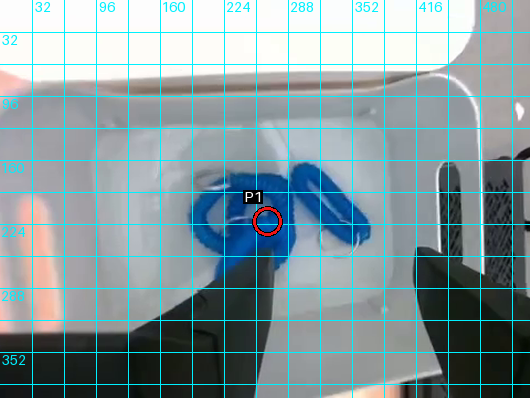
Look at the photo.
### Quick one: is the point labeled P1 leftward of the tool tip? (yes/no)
Yes.

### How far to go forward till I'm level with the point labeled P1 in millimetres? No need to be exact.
About 79 millimetres.

